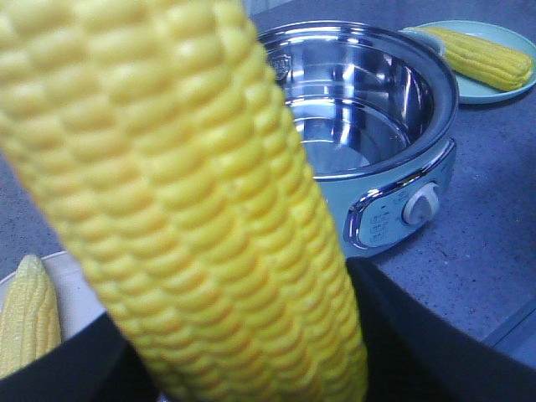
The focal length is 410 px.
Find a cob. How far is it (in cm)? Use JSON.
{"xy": [170, 175], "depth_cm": 6.4}
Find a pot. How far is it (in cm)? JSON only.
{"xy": [371, 95], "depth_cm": 46.0}
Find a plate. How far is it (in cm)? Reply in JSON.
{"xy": [473, 91], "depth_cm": 56.1}
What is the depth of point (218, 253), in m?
0.070
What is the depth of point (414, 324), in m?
0.079
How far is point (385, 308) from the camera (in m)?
0.084
